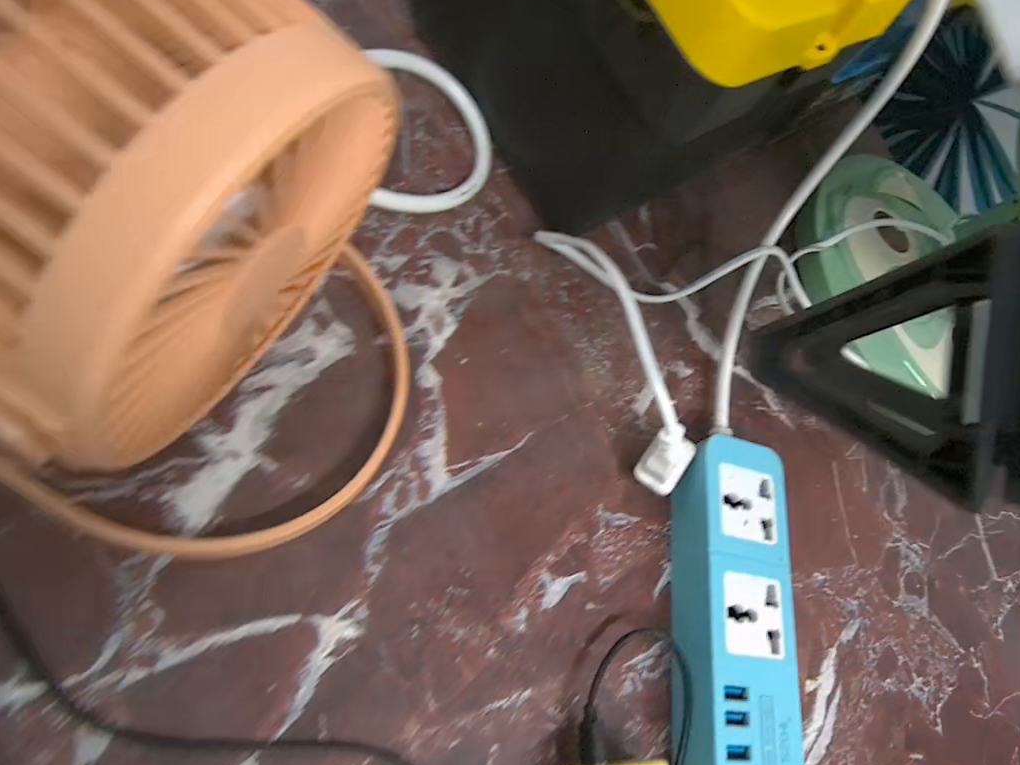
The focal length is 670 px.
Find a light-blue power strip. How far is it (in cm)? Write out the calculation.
Position in the image: (729, 500)
Opposite edges: (673, 631), (794, 628)
Apparent size = sqrt((794 - 673)^2 + (631 - 628)^2) = 121 px
Real size ≈ 5.7 cm
Depth = focal length * real size / apparent size = 670 * 5.7 / 121 = 31.6 cm
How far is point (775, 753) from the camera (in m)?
0.289
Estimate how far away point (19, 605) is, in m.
0.205
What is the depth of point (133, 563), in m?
0.223
